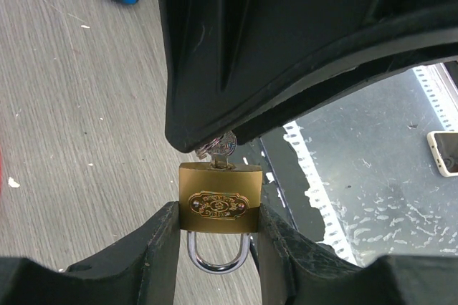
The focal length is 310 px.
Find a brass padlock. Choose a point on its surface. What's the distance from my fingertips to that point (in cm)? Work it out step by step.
Where the fingertips would meet: pixel (215, 211), depth ≈ 14.9 cm
Brass padlock: pixel (221, 189), depth ≈ 13.3 cm
Forward = object depth - fingertip depth = 13.3 - 14.9 = -1.6 cm
Right of the fingertips ≈ 0.3 cm
Down from the fingertips ≈ -1.1 cm
Distance = √(forward² + right² + down²) = √((-1.6)² + 0.3² + (-1.1)²) = 2.0 cm
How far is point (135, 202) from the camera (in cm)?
29.4
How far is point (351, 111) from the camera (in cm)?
46.6
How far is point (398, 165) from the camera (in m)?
0.47
